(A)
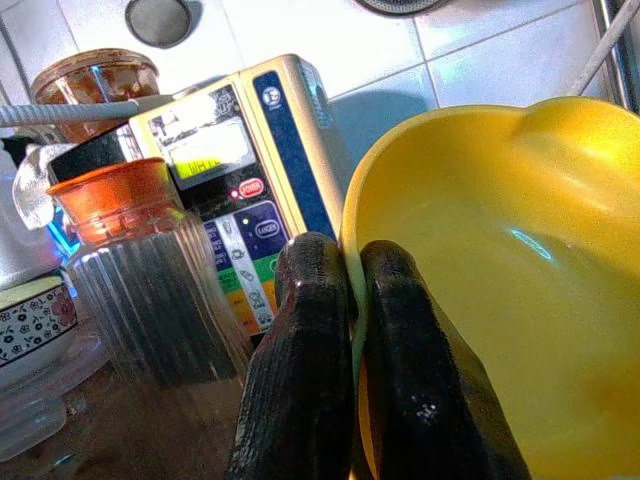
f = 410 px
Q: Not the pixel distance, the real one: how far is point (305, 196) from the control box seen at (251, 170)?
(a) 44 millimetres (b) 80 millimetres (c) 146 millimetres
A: (a) 44 millimetres
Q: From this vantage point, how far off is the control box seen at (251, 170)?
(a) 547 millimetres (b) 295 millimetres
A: (b) 295 millimetres
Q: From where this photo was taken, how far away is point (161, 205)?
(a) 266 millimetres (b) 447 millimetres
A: (a) 266 millimetres
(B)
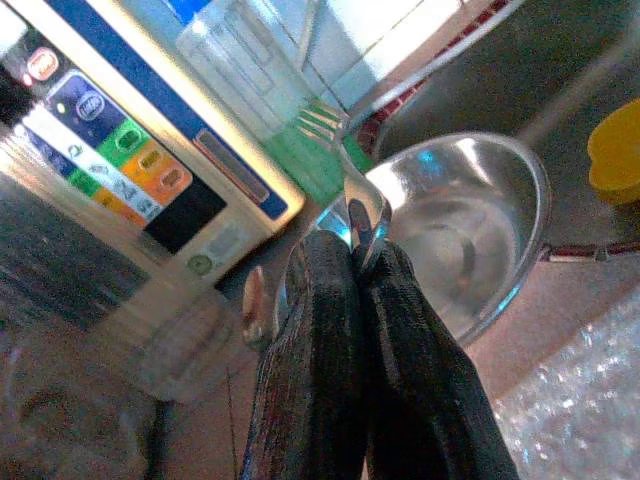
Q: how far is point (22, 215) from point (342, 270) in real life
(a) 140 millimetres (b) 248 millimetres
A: (b) 248 millimetres
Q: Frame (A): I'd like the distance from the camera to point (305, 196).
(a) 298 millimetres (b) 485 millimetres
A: (a) 298 millimetres
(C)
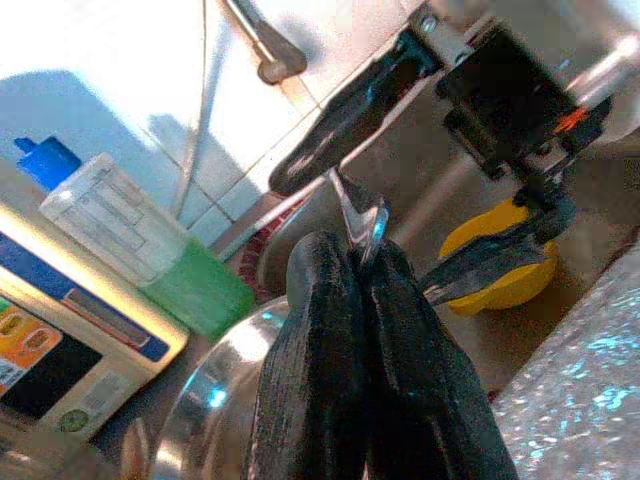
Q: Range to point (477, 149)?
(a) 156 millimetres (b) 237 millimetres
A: (a) 156 millimetres
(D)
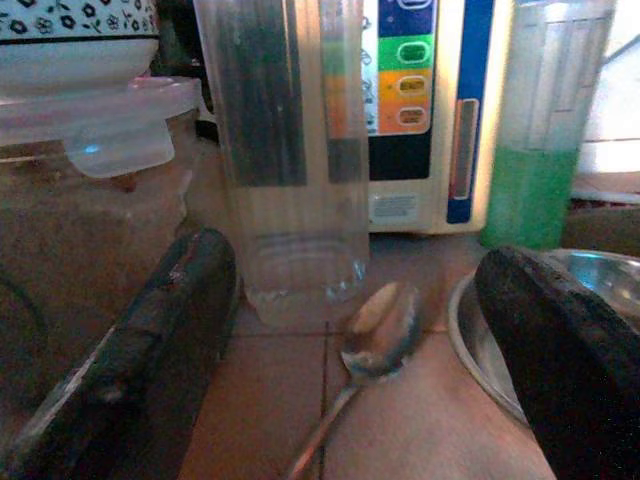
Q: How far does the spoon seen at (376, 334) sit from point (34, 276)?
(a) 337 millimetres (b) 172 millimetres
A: (b) 172 millimetres
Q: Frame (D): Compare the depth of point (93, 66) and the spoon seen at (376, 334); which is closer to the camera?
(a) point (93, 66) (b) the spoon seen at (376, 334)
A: (a) point (93, 66)
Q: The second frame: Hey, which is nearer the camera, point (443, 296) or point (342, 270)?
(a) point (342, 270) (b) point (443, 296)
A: (a) point (342, 270)
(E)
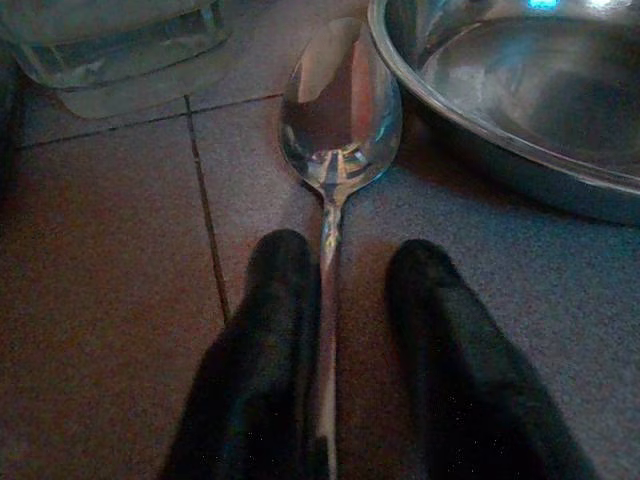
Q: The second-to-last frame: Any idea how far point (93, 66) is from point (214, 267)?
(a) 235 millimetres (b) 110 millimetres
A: (b) 110 millimetres
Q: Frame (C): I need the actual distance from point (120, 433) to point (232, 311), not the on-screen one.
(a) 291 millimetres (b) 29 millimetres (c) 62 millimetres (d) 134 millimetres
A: (d) 134 millimetres
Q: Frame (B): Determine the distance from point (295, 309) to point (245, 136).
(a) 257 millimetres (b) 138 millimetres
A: (a) 257 millimetres
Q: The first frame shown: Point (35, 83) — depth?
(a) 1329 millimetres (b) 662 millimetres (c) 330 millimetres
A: (c) 330 millimetres
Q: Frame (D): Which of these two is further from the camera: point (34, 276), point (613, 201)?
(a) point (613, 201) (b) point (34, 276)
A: (a) point (613, 201)
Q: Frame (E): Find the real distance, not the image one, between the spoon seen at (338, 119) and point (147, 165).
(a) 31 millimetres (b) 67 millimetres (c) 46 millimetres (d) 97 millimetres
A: (b) 67 millimetres
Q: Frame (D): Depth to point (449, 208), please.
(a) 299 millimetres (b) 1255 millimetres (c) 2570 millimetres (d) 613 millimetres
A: (a) 299 millimetres
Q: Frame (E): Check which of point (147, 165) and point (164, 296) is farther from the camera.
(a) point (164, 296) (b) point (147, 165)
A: (b) point (147, 165)
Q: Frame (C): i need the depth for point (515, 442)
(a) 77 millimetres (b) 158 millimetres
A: (b) 158 millimetres
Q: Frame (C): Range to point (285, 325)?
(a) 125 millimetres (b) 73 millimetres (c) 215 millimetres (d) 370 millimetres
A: (b) 73 millimetres
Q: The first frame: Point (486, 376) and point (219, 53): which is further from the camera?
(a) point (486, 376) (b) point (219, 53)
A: (b) point (219, 53)
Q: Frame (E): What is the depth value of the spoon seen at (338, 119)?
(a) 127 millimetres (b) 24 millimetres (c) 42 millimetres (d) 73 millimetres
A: (a) 127 millimetres
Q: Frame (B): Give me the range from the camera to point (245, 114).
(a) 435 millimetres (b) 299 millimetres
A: (b) 299 millimetres
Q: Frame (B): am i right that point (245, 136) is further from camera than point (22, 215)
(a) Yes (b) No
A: (a) Yes
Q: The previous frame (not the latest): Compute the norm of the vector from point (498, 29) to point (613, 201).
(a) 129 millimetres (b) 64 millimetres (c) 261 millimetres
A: (c) 261 millimetres
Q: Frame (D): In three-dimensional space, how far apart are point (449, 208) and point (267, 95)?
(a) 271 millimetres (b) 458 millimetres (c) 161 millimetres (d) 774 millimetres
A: (c) 161 millimetres
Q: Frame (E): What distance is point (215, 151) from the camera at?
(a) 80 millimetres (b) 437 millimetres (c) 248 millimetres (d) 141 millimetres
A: (d) 141 millimetres
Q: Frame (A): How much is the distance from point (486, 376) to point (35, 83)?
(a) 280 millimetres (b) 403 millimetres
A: (b) 403 millimetres
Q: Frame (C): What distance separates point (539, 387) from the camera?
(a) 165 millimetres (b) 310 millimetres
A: (a) 165 millimetres
